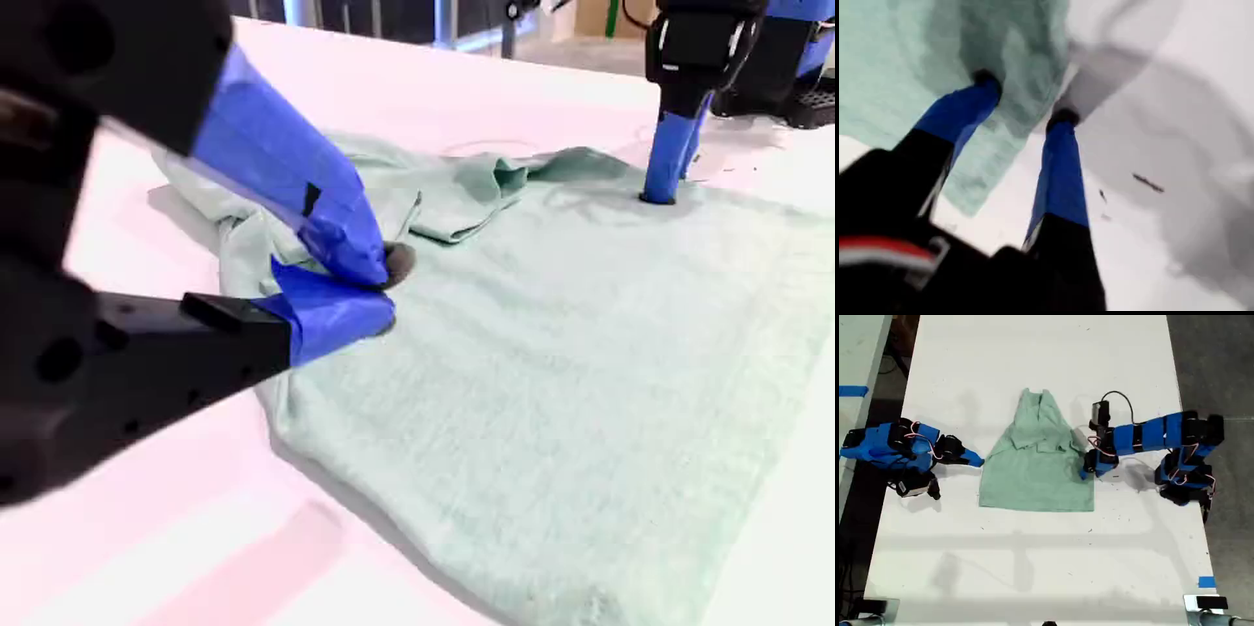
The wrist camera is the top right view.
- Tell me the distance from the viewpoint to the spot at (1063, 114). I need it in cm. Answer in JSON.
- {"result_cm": 14.1}
